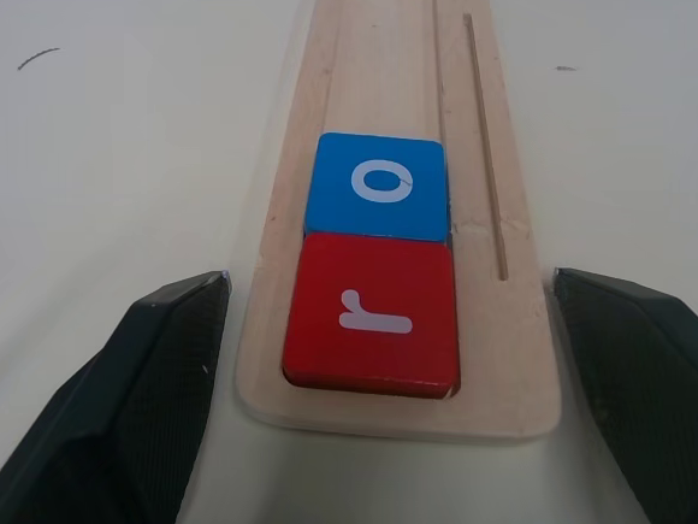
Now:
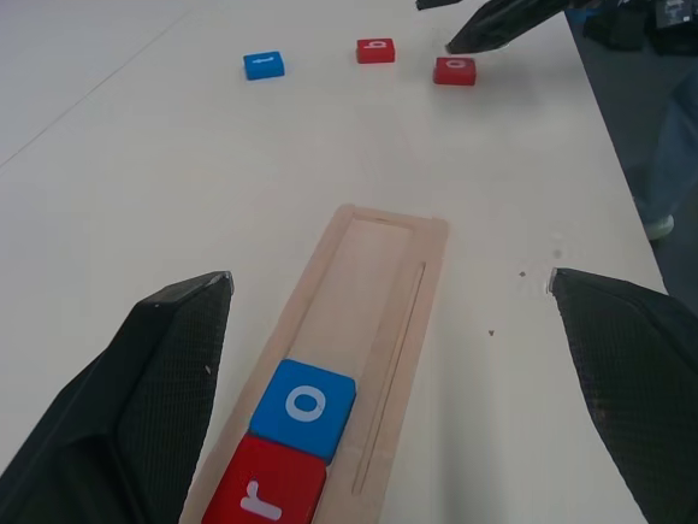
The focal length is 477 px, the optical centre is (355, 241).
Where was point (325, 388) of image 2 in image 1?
moved
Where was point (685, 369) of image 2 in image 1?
on the gripper
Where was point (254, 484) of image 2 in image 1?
moved
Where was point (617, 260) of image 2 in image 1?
out of view
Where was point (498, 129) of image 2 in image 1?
out of view
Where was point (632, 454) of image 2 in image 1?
on the gripper
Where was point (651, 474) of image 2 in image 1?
on the gripper
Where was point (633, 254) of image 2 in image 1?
out of view
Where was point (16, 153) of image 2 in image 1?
out of view
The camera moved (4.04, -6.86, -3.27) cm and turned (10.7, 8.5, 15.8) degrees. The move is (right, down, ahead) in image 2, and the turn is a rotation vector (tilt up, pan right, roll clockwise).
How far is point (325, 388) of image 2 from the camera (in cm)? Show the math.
In image 1: it moved, so can't triangulate
Depth by eye ≈ 16.5 cm
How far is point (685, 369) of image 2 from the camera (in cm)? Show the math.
In image 1: it moves with the camera, so can't triangulate
Depth by eye ≈ 6.5 cm
